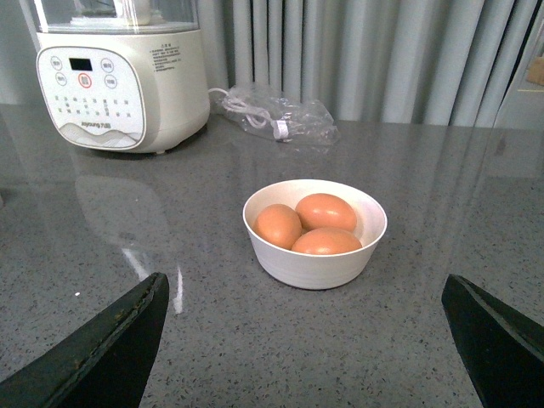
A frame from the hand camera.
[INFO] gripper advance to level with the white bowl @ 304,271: 11.7 cm
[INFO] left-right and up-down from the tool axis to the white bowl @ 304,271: 1.5 cm right, then 9.5 cm down
